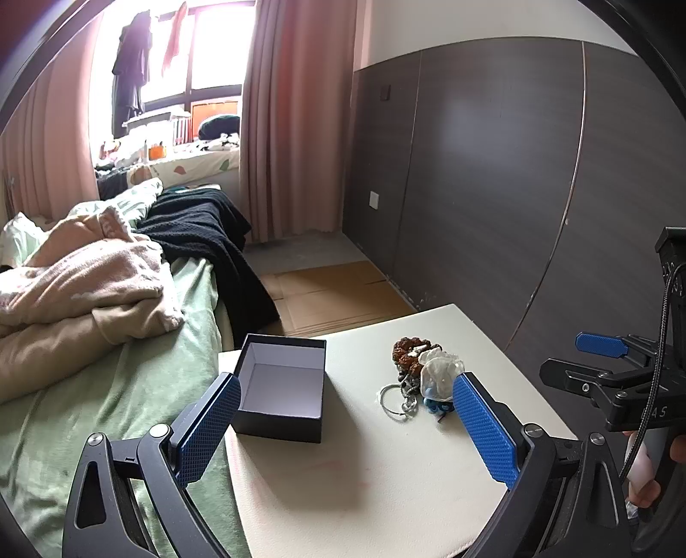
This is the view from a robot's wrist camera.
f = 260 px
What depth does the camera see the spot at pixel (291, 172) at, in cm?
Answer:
Approximately 143.9 cm
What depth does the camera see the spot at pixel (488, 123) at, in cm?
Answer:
Approximately 61.2 cm
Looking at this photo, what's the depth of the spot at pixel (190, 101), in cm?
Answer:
Approximately 156.7 cm
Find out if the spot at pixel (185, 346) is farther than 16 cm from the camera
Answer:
Yes
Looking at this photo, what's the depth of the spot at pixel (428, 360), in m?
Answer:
Approximately 0.315 m
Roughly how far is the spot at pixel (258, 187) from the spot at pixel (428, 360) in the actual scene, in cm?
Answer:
Approximately 142.1 cm
